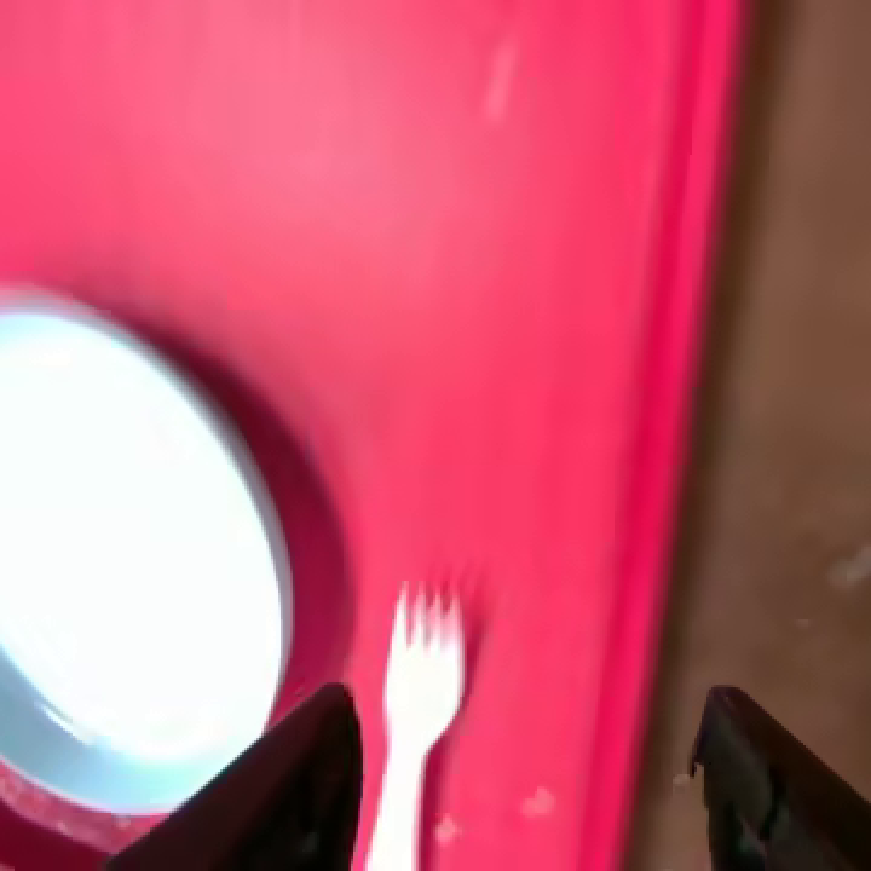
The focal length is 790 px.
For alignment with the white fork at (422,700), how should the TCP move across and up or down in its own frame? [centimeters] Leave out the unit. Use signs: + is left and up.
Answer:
3.5, -11.0
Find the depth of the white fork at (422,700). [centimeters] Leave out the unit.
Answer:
24.9
